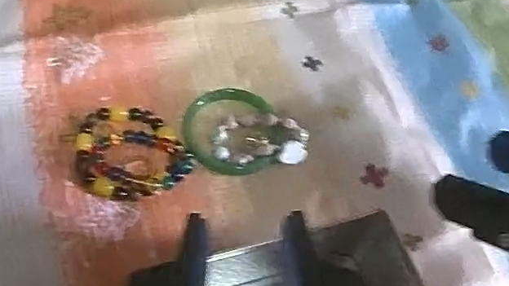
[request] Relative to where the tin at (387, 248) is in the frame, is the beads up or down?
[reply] up
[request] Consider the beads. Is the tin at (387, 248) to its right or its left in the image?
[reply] right
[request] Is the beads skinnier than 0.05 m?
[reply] no
